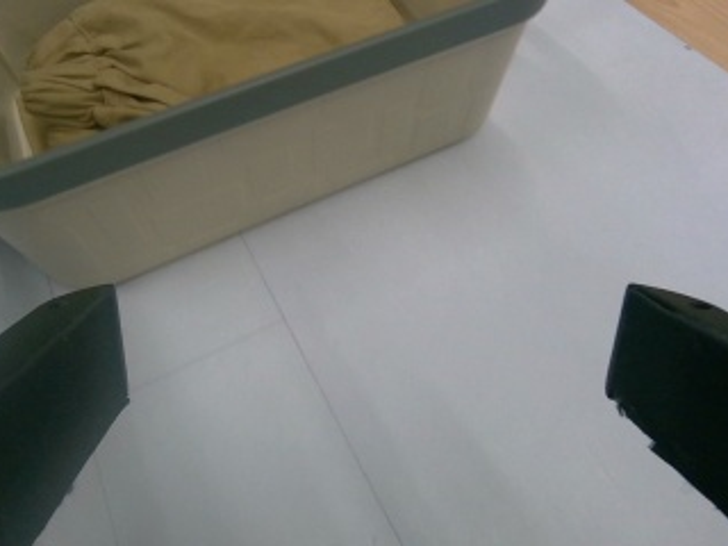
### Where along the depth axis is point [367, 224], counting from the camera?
about 9.6 in

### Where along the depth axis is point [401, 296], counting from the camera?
about 8.9 in

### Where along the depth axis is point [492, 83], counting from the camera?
about 9.5 in

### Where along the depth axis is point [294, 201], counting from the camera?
about 9.3 in

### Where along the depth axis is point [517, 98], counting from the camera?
about 11.5 in

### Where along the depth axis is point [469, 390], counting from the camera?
about 8.1 in

